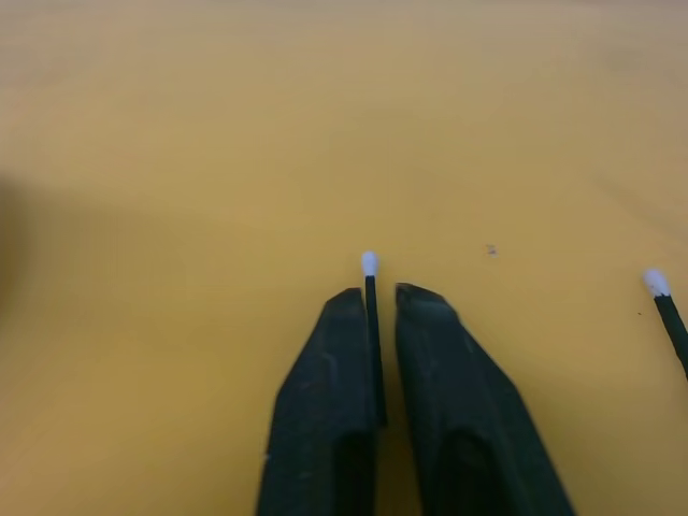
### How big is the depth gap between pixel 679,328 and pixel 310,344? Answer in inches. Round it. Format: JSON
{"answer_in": 1}

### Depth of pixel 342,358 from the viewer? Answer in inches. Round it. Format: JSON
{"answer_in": 3}

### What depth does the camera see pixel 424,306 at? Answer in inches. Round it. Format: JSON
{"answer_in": 3}

